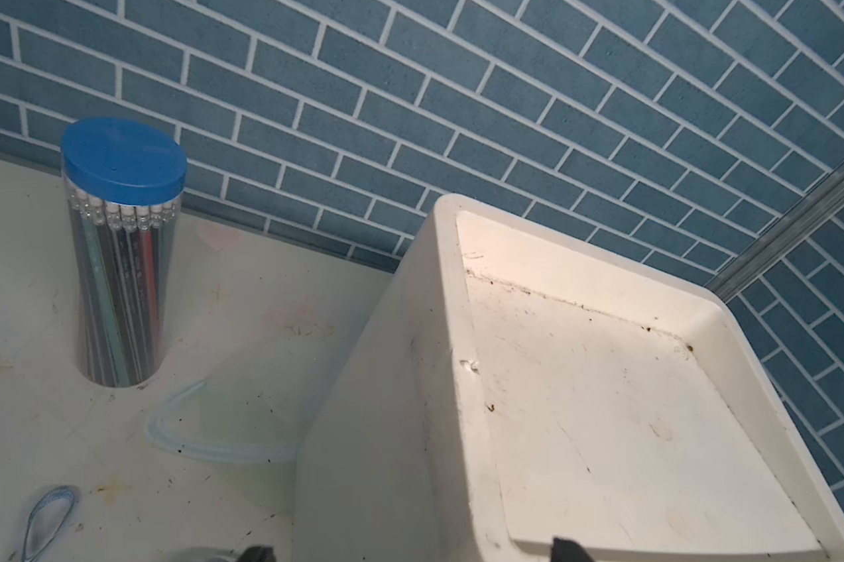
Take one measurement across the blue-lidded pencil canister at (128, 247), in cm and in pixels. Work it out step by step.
Actual size ≈ 20.7 cm
Endpoints: (122, 119), (136, 384)
Size in the image = √((136 − 122)² + (384 − 119)²) = 265 px
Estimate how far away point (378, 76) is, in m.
0.495
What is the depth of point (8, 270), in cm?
40.7
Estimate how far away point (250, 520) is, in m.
0.363
